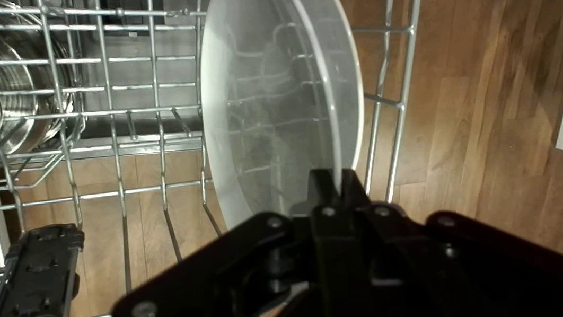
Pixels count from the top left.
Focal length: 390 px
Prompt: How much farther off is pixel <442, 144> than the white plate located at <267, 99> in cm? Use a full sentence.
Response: Along the viewing axis, pixel <442, 144> lies beyond the white plate located at <267, 99> by 103.9 cm.

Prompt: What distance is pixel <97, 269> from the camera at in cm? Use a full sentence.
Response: The z-distance from the camera to pixel <97, 269> is 103.6 cm.

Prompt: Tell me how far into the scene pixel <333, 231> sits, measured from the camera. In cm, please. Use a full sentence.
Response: The depth of pixel <333, 231> is 11.4 cm.

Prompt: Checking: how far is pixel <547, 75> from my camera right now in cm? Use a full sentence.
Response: In this image, the depth of pixel <547, 75> is roughly 134.7 cm.

